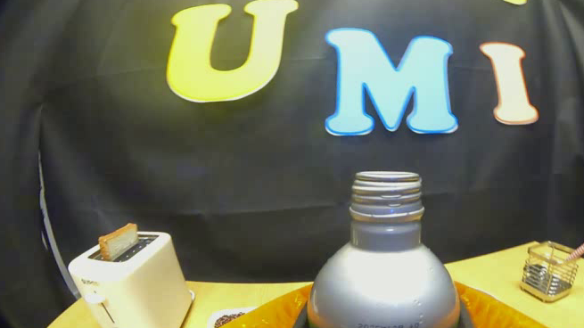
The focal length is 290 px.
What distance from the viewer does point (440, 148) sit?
24.26 inches

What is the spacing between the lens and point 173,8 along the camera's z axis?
0.62m

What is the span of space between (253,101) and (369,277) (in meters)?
0.56

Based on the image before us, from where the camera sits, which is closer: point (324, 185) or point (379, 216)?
point (379, 216)

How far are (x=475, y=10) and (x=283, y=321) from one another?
0.97m

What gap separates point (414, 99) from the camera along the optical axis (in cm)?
61.8

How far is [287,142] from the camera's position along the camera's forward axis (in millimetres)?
605

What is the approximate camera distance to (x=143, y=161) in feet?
1.97

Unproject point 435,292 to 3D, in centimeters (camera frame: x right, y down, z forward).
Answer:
(4.8, 5.4, 8.6)

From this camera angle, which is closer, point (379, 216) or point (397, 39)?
point (379, 216)

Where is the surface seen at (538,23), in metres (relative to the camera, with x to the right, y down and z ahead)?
(0.817, -0.614, 0.648)

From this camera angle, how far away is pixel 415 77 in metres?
0.62

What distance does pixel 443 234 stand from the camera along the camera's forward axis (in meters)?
0.61

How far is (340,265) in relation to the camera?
0.10m

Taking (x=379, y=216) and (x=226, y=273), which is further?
(x=226, y=273)

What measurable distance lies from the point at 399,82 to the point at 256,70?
1.070 feet

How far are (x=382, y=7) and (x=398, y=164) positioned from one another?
1.540 ft
